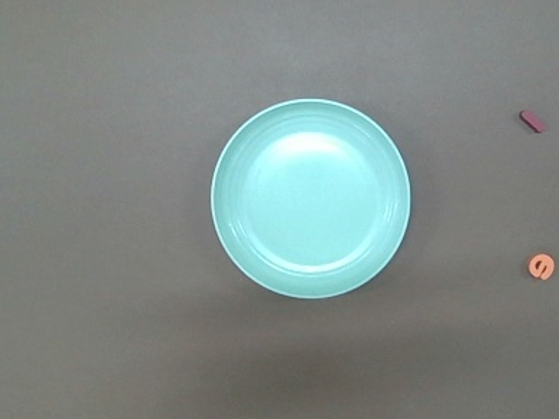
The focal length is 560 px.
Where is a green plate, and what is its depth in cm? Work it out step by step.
Pixel: (311, 181)
Edges: (211, 198), (409, 198)
Apparent size = 409 - 211 = 198 px
True size ~ 19.6 cm
Depth = focal length * true size / apparent size = 560 * 19.6 / 198 = 55.4 cm
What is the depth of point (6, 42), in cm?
55.9
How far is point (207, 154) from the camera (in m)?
0.570
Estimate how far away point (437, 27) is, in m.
0.548
